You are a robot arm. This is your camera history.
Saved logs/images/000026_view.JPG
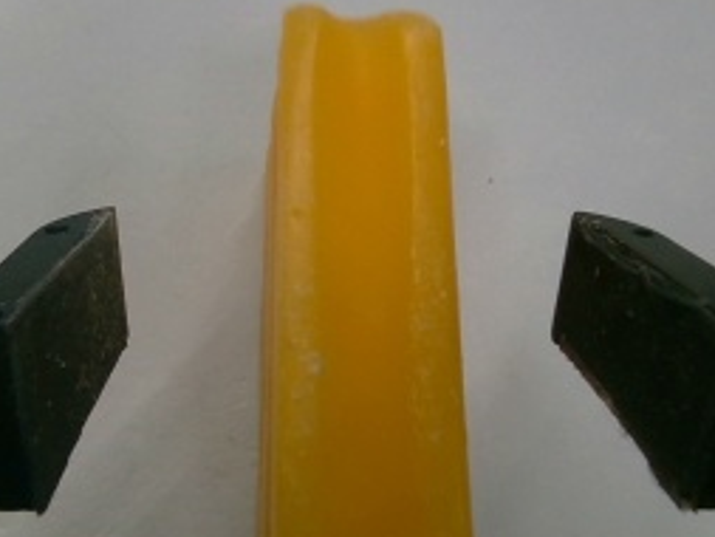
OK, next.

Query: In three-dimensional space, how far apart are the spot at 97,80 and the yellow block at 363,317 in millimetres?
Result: Approximately 121 millimeters.
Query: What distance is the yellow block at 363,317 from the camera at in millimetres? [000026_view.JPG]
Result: Approximately 94 millimeters.
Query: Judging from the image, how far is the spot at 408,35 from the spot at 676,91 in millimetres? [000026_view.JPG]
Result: Approximately 128 millimeters.
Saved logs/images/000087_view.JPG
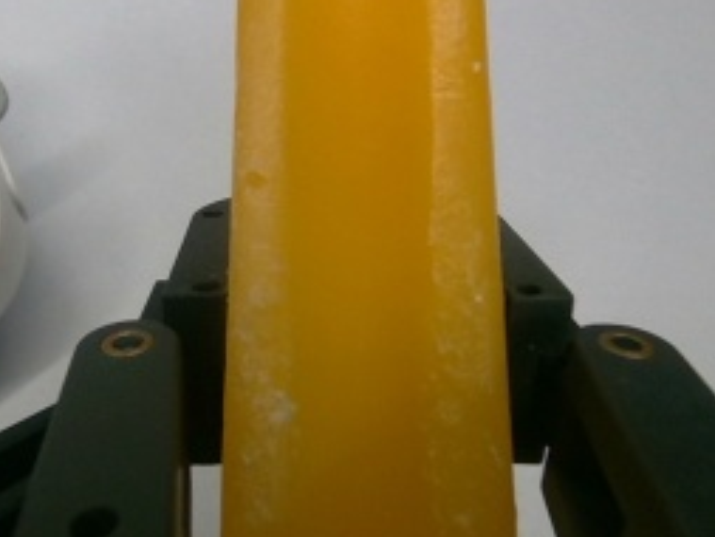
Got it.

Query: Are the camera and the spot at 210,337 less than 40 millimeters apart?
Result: No.
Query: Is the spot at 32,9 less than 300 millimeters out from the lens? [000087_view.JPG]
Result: Yes.
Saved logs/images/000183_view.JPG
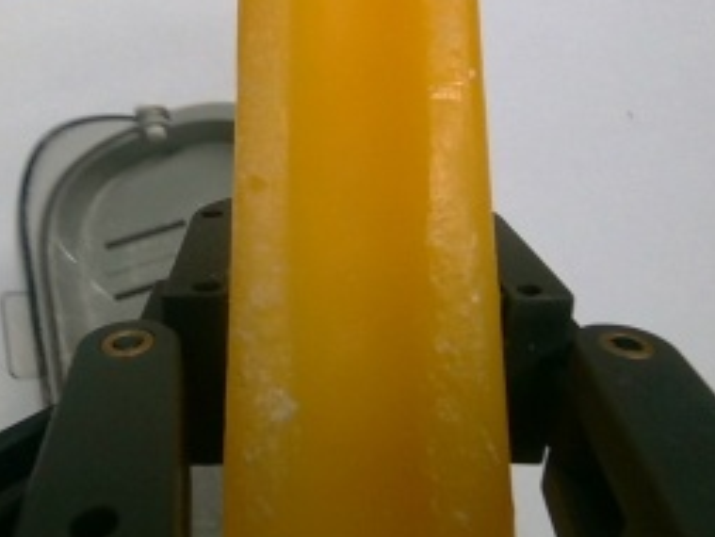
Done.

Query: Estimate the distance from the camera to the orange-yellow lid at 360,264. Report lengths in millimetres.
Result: Approximately 75 millimeters.
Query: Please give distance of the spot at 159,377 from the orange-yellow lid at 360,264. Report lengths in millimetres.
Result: Approximately 27 millimeters.
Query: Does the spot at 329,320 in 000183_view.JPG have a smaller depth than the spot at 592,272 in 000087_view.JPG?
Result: Yes.
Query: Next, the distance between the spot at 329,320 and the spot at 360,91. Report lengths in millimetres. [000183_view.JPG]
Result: Approximately 30 millimeters.
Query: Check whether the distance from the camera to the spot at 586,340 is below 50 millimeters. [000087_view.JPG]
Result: No.
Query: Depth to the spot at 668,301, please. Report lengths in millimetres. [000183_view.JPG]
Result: Approximately 252 millimeters.
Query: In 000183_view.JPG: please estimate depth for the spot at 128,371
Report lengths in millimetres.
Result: Approximately 69 millimeters.
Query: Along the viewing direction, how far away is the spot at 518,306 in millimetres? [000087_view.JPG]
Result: Approximately 83 millimeters.
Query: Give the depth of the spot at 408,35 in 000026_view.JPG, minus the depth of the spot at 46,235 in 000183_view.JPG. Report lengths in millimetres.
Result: -55 millimeters.
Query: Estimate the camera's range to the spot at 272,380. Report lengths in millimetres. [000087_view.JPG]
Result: Approximately 71 millimeters.
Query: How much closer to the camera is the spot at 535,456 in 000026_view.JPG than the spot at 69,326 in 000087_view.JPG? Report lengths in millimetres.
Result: 40 millimeters.
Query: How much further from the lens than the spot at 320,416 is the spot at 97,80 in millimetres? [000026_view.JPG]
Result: Approximately 78 millimeters.
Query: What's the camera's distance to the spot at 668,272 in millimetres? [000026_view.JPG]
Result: Approximately 85 millimeters.
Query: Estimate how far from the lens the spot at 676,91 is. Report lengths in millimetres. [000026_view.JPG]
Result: Approximately 199 millimeters.
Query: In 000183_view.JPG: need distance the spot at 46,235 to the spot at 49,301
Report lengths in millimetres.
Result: Approximately 18 millimeters.
